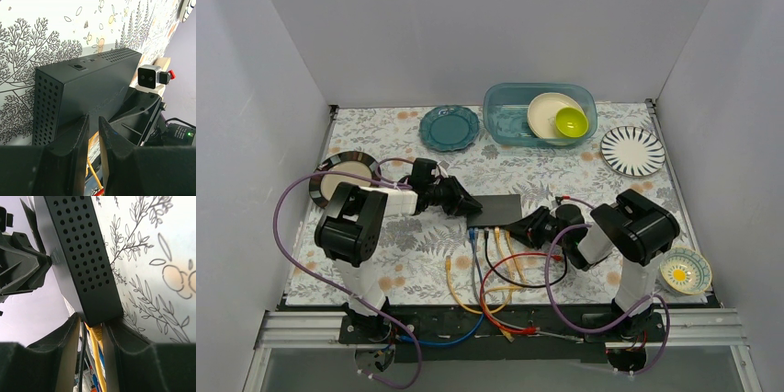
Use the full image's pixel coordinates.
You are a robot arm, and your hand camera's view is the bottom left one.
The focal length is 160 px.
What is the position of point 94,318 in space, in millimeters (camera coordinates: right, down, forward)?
(-2, 15, 101)

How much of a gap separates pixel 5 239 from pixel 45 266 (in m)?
0.091

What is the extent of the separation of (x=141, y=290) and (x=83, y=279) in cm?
3.5

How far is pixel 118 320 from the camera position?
0.395 feet

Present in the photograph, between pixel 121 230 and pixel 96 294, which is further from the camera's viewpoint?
pixel 96 294

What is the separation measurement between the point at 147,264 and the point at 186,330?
0.028 m

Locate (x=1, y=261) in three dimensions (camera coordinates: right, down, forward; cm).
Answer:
(-14.2, -4.7, 22.8)

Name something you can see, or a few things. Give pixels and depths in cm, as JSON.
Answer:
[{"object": "yellow plug", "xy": [95, 333], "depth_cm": 13.6}]

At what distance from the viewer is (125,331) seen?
99 millimetres

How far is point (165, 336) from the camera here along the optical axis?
0.072 meters

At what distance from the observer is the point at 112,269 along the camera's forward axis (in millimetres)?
99

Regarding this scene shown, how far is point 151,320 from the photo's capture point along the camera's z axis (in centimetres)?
7.8

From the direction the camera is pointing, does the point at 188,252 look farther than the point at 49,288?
No

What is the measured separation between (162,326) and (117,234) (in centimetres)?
4.8

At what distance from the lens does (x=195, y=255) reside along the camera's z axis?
0.044 meters

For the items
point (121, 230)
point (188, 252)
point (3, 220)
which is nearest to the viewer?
point (188, 252)

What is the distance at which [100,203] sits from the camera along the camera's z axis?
0.083 meters

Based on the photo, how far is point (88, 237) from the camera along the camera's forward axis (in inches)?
3.60
